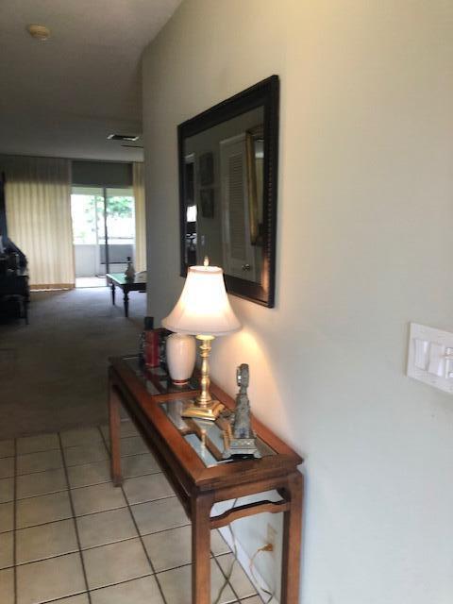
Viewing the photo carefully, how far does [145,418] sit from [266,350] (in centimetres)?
51

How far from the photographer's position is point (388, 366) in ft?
3.55

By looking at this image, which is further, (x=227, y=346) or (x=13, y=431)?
(x=13, y=431)

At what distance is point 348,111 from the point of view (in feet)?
3.78

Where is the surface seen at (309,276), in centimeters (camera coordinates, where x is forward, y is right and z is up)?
(136, 24, 7)

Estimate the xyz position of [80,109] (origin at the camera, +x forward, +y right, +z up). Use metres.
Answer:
(4.48, -1.39, 1.84)

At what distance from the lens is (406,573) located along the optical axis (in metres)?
1.07

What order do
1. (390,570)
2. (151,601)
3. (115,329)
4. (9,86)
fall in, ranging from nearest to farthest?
(390,570)
(151,601)
(9,86)
(115,329)

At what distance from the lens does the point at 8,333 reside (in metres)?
5.59

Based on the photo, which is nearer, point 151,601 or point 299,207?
point 299,207

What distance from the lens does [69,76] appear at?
3.40 meters

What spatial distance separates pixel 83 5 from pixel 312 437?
2220 millimetres

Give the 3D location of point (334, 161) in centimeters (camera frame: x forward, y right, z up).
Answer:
(121, 28, 36)

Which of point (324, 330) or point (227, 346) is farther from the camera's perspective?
point (227, 346)

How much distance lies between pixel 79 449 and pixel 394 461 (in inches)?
88.5

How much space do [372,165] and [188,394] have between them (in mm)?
1138

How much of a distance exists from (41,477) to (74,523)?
493 millimetres

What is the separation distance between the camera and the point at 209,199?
2.01 m

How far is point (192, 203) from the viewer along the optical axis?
219 cm

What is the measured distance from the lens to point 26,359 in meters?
4.63

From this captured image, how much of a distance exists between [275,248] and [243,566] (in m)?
1.29

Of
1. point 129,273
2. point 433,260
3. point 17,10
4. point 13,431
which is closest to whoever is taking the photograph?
point 433,260

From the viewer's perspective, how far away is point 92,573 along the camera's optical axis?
1.85 meters
